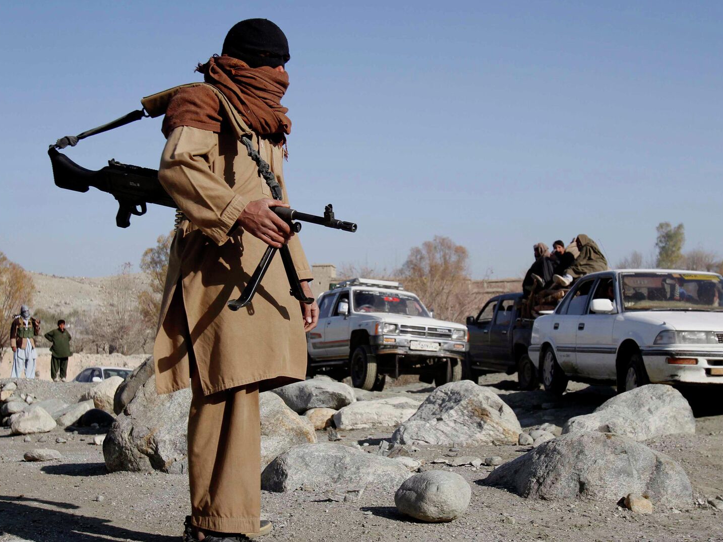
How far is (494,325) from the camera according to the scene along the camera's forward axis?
605 inches

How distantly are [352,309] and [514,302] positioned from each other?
289cm

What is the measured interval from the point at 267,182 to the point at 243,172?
0.11 metres

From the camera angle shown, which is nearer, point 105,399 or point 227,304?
point 227,304

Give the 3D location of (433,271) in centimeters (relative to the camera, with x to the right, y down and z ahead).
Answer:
(342, 4, 4152)

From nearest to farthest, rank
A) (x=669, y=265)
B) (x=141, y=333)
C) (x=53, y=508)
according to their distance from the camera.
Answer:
(x=53, y=508) < (x=141, y=333) < (x=669, y=265)

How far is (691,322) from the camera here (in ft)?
27.7

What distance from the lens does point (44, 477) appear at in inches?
215

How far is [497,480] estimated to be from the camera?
16.8ft

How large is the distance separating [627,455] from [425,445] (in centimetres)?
246

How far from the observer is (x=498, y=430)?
7130 mm

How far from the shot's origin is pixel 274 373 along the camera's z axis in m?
3.22

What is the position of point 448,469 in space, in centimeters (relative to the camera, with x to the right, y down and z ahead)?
(58, 131, 573)

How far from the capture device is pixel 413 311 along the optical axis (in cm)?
1612

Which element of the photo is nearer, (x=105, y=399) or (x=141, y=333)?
(x=105, y=399)

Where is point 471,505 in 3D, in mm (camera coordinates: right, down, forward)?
(566, 1205, 4454)

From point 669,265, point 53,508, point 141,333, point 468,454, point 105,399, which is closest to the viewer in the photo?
point 53,508

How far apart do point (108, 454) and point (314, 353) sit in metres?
11.1

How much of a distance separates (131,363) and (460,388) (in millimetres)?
31920

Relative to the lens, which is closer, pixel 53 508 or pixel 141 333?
pixel 53 508

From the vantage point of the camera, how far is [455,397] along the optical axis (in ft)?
24.6

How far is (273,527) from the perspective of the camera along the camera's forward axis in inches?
144

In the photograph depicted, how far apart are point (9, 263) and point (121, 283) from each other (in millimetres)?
13717
